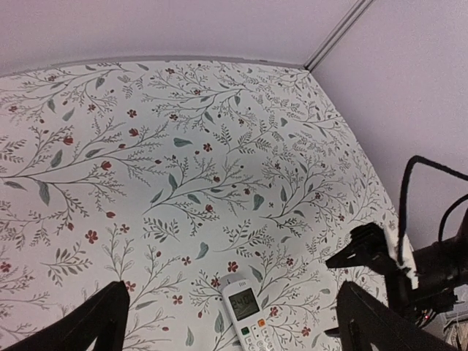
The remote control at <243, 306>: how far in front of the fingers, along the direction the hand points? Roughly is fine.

5 inches

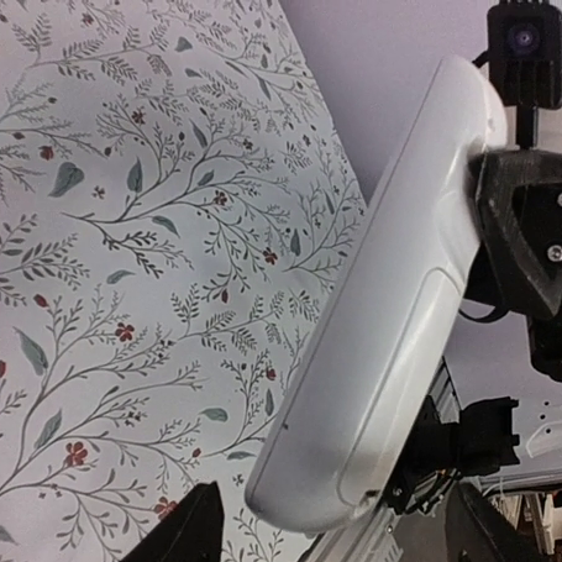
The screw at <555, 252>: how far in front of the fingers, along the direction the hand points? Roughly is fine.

3 inches

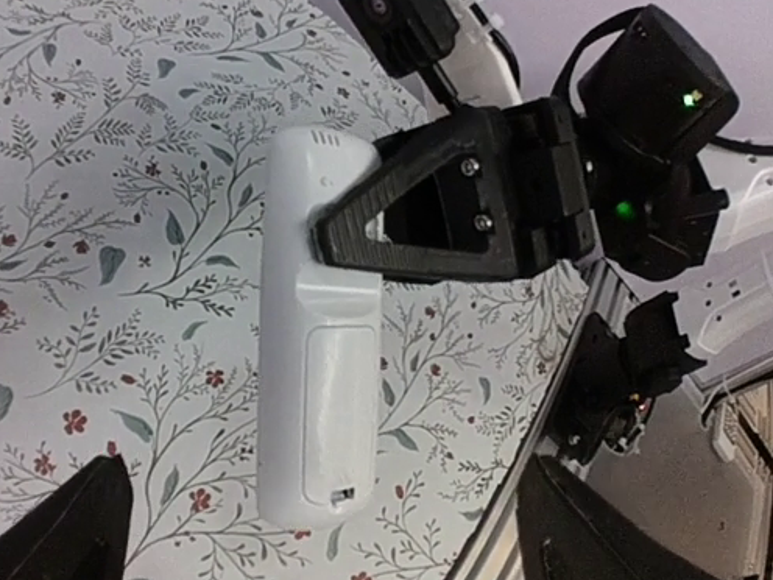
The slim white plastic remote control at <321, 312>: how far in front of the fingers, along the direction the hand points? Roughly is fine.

3 inches

